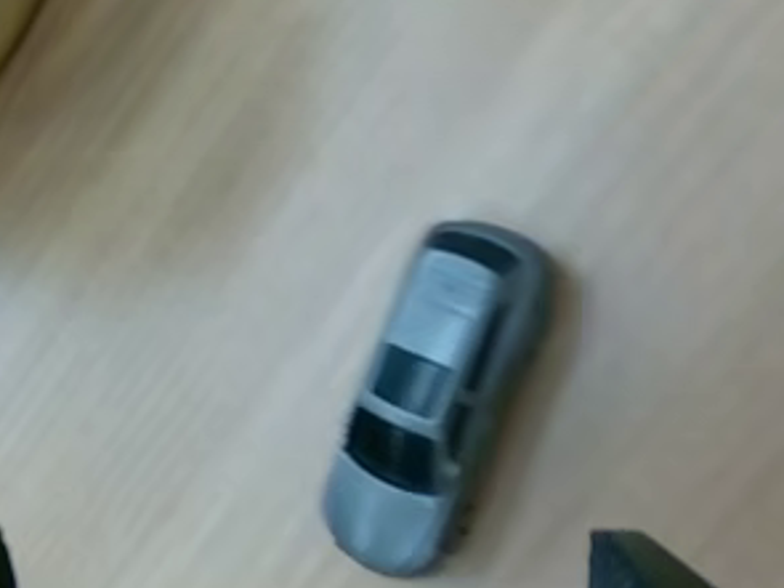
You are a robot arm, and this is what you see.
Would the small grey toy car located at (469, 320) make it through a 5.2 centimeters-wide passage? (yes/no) yes
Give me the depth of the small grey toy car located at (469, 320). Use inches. 7.3 inches
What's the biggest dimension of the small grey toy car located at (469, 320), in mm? 68 millimeters
